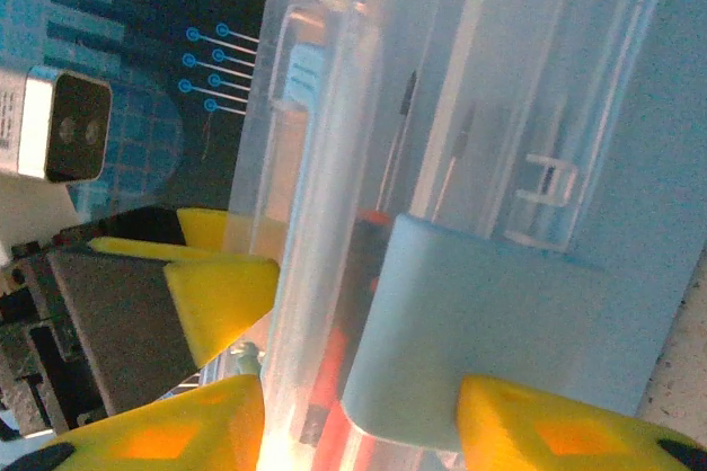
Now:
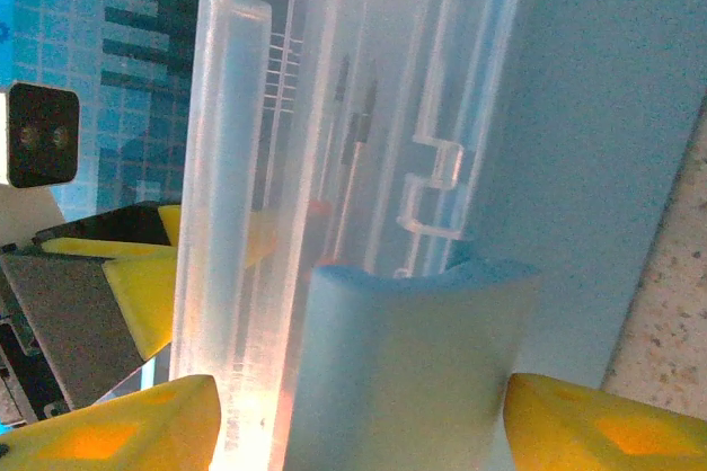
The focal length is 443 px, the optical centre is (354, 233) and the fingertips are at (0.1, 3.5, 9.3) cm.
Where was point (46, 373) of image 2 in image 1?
[85, 380]
